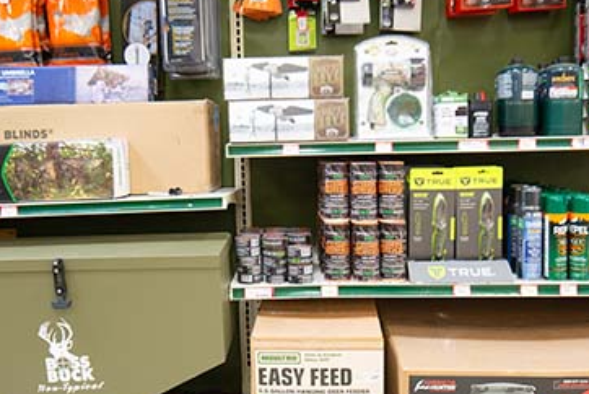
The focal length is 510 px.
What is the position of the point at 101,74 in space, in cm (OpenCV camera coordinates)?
(-64, -41, 163)

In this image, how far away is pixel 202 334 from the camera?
4.86 ft

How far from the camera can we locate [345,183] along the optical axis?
1.59m

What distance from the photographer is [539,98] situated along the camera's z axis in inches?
62.3

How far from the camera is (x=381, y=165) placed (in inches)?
62.4

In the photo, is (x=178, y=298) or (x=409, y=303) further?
(x=409, y=303)

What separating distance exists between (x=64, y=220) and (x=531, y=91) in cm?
176

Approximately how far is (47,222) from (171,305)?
89 cm

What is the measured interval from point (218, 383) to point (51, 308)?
35.5 inches

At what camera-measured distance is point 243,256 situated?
1.60 meters

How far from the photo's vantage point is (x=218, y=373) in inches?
84.5

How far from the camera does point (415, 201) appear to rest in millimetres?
1588

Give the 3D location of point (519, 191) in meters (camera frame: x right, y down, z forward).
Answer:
(0.68, -0.02, 1.58)

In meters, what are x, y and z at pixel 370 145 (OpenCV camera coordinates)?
(0.22, -0.15, 1.51)

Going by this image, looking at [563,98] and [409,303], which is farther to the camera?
[409,303]

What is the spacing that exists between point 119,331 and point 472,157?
1.39m

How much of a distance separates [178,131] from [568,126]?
1183 millimetres

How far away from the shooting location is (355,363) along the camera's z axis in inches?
58.7

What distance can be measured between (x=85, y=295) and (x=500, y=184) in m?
1.28

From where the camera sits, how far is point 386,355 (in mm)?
1663
